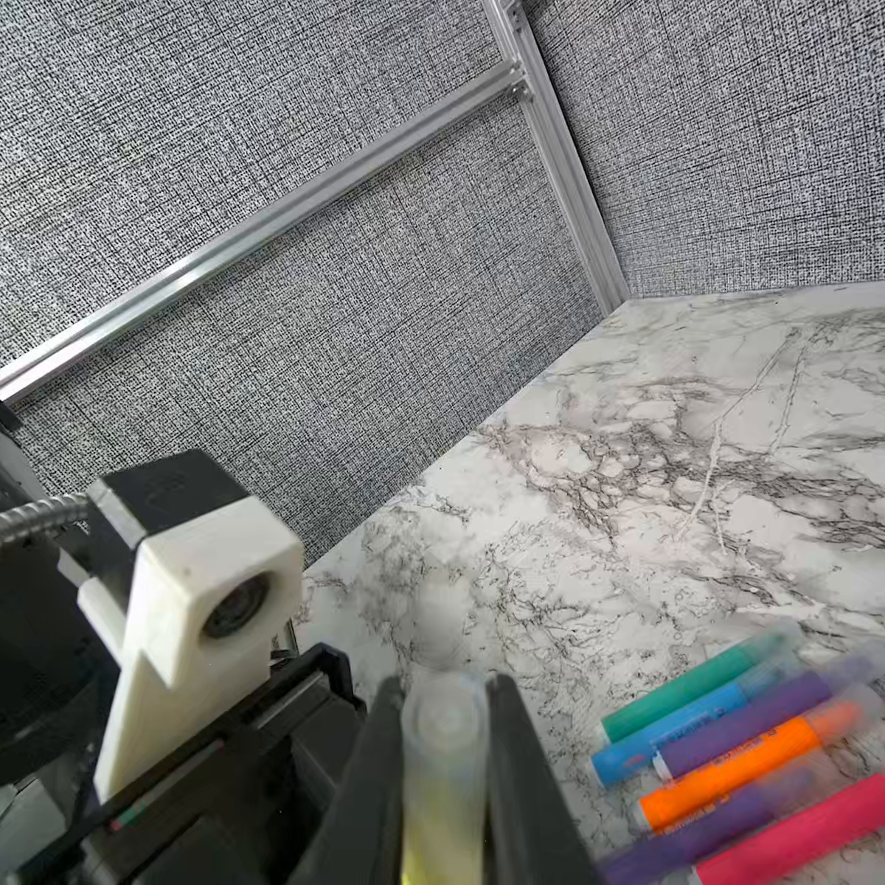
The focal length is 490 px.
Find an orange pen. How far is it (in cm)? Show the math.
Pixel: (857, 705)
Endpoints: (641, 818), (877, 696)
Size in the image = sqrt((877 - 641)^2 + (818 - 696)^2) = 266 px
Real size ≈ 13.1 cm
Distance = focal length * real size / size in the image = 490 * 13.1 / 266 = 24.1 cm
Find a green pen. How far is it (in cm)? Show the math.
Pixel: (778, 637)
Endpoints: (604, 732), (799, 627)
Size in the image = sqrt((799 - 604)^2 + (732 - 627)^2) = 221 px
Real size ≈ 12.9 cm
Distance = focal length * real size / size in the image = 490 * 12.9 / 221 = 28.6 cm
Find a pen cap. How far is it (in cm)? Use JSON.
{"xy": [866, 661], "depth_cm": 25.8}
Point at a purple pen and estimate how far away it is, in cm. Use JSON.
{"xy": [783, 702], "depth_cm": 26.4}
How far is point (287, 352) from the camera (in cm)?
70.4
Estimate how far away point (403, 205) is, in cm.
74.3
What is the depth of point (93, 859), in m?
0.118
